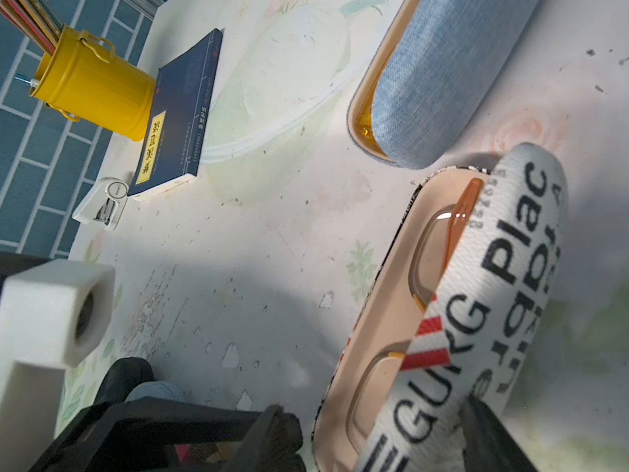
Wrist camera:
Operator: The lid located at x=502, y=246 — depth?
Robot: 8.3cm
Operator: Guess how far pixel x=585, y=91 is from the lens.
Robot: 14.2cm
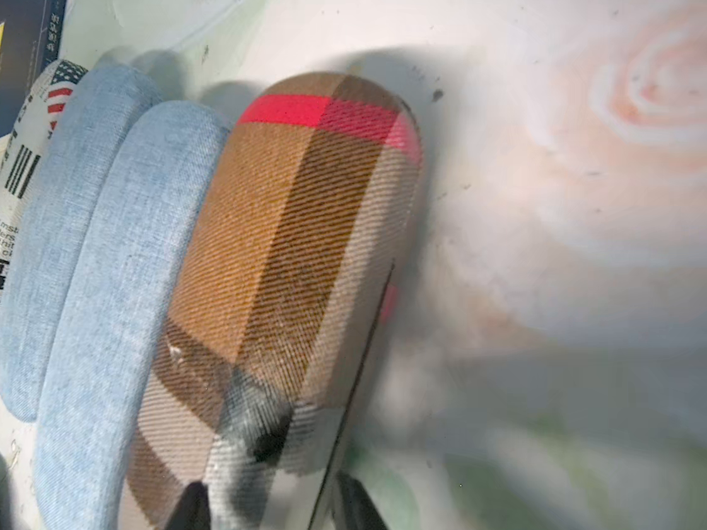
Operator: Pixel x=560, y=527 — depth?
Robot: 10.6cm
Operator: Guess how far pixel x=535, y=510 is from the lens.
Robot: 10.9cm
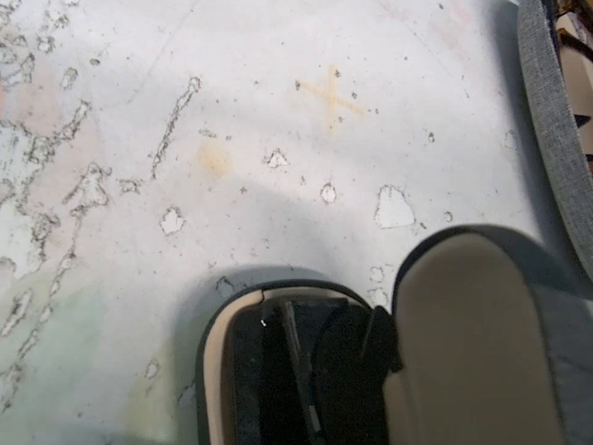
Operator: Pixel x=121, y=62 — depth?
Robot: 13.0cm
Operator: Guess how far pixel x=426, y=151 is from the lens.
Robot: 20.0cm
